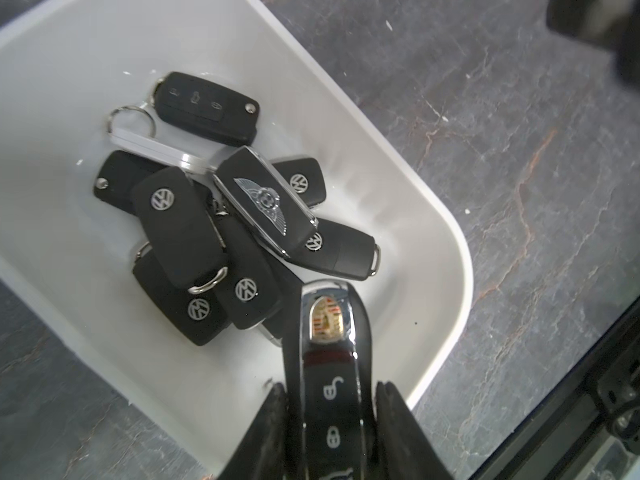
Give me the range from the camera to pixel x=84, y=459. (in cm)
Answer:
16.2 cm.
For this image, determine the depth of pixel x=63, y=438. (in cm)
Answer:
16.2 cm.
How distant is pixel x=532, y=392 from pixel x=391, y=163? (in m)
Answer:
0.221 m.
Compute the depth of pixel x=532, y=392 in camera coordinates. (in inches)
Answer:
8.5 in.
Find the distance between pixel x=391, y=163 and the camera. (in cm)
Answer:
15.0 cm.
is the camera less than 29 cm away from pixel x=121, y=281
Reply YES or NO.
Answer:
YES.
